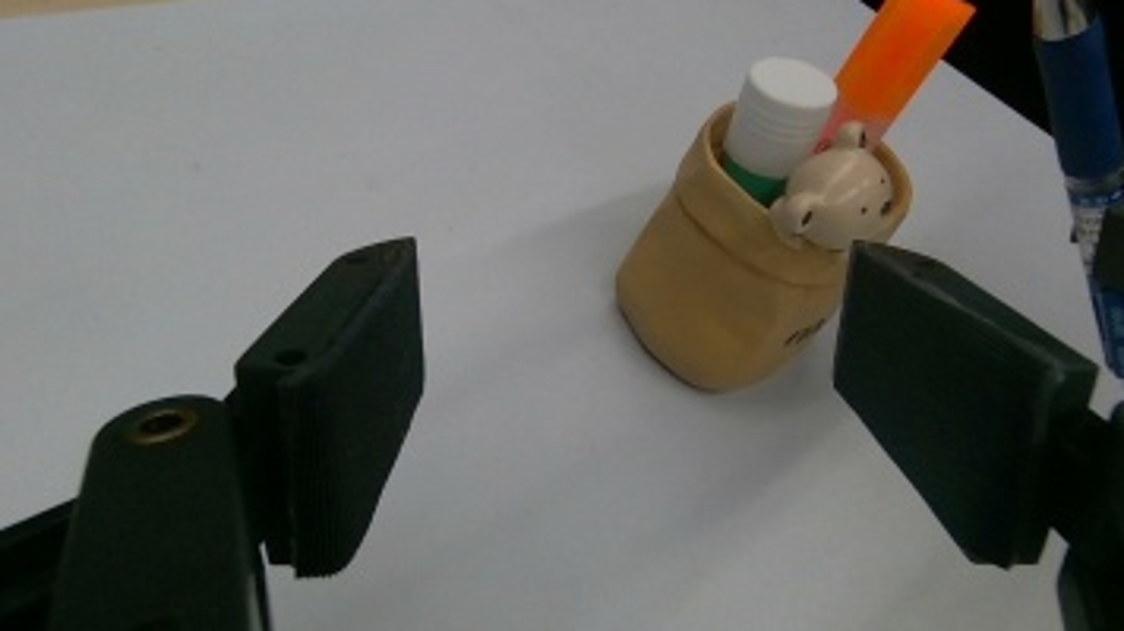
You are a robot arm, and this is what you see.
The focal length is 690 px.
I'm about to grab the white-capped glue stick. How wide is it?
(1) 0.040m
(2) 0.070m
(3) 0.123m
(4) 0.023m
(4) 0.023m
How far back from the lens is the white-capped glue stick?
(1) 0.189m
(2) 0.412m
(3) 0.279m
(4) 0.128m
(1) 0.189m
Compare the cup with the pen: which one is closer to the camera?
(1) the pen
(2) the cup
(1) the pen
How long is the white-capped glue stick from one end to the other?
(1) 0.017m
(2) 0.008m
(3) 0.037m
(3) 0.037m
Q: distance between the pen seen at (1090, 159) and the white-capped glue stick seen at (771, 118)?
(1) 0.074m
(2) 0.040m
(1) 0.074m
